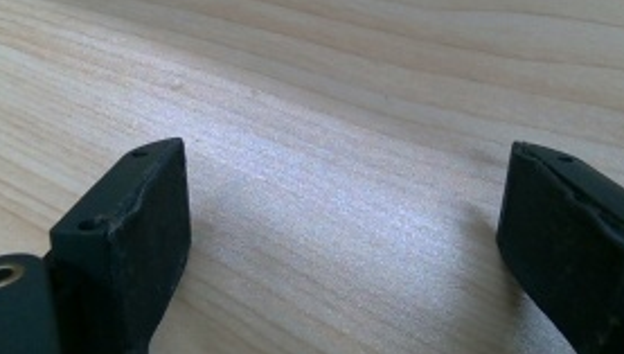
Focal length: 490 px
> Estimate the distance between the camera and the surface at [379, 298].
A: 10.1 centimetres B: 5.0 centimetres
A
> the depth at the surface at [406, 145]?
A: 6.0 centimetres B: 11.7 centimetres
B
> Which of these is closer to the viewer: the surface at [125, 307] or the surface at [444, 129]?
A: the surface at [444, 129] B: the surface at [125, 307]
B
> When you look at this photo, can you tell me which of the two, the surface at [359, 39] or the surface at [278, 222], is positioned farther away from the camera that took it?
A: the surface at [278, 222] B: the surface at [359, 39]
B
